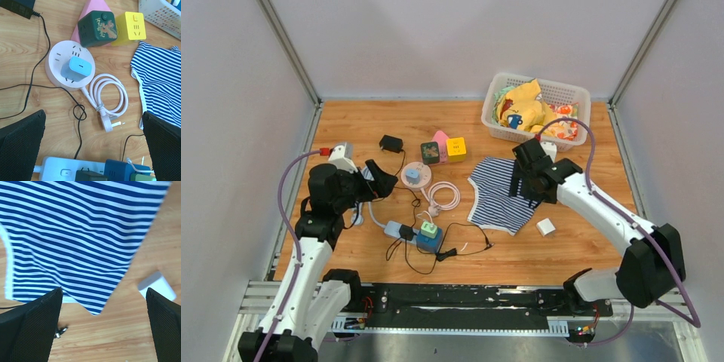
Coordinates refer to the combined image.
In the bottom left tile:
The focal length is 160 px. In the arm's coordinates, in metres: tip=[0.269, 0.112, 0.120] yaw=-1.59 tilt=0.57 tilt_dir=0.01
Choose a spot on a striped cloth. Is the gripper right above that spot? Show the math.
Striped cloth: pixel (76, 226)
Going straight down, the gripper lands at: (108, 266)
Error right in the image ≈ -0.041 m
Error up in the image ≈ 0.056 m
Image right, in the arm's axes = (cos(yaw), sin(yaw)) = (cos(-1.59), sin(-1.59)) = (-0.019, -1.000)
Image up, in the arm's axes = (-sin(yaw), cos(yaw)) = (1.000, -0.019)
Move = error right × image right + error up × image up = -0.041 × (-0.019, -1.000) + 0.056 × (1.000, -0.019) = (0.057, 0.040) m
Goal = tip + move = (0.269, 0.112) + (0.057, 0.040) = (0.326, 0.152) m
Distance to move = √(0.057² + 0.040²) = 0.070 m
Lined up (within 0.02 m)? 0.070 ≥ 0.02, so no
